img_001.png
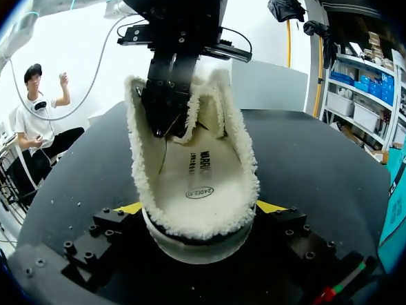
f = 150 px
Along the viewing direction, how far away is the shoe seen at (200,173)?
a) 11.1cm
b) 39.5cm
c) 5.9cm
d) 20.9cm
a

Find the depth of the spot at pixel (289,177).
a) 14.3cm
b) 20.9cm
a

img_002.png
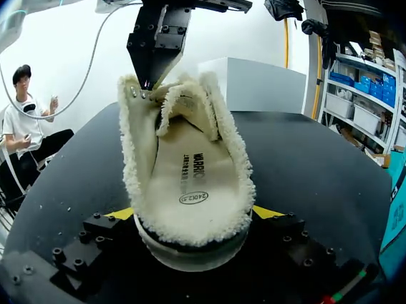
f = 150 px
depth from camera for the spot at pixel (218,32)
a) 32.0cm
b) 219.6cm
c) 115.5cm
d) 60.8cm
c

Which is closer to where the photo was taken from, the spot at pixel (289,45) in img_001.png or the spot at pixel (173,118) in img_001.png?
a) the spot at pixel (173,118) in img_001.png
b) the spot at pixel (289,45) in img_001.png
a

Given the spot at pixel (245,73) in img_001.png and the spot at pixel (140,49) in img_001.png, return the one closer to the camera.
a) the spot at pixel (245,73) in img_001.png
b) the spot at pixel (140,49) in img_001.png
a

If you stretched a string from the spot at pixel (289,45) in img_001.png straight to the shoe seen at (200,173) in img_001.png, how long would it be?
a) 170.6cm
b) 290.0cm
a

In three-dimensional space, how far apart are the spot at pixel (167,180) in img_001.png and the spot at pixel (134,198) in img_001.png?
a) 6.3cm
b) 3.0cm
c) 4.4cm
c

